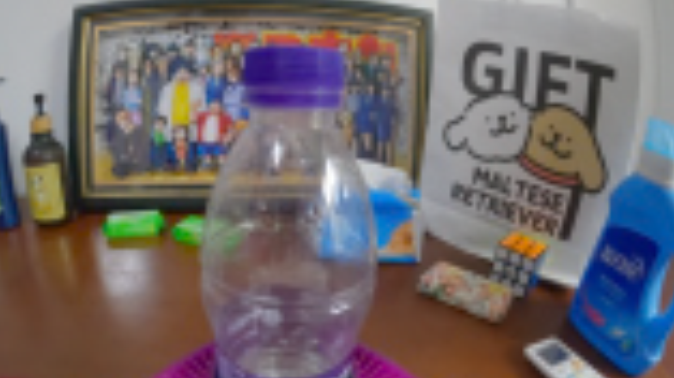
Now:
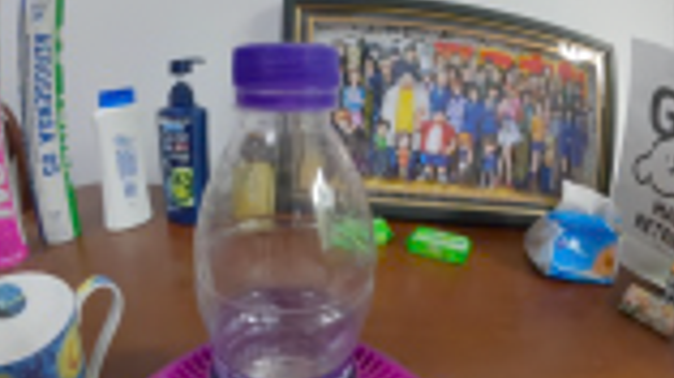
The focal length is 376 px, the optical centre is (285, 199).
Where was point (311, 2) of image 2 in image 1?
[98, 12]
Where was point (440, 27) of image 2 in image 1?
[221, 19]
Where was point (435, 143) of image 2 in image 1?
[212, 133]
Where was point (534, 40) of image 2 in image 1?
[330, 18]
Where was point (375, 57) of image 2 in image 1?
[153, 57]
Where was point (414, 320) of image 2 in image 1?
[147, 304]
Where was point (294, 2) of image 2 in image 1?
[82, 15]
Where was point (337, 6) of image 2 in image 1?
[119, 12]
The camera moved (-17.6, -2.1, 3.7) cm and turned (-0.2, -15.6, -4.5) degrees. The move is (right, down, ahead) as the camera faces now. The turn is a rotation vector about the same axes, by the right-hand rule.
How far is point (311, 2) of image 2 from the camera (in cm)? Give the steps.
Same point in image 1: (98, 12)
Lens distortion: too large to triangulate
Estimated depth ≈ 51.7 cm
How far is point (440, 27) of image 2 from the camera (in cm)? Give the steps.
Same point in image 1: (221, 19)
Lens distortion: too large to triangulate
Estimated depth ≈ 51.0 cm
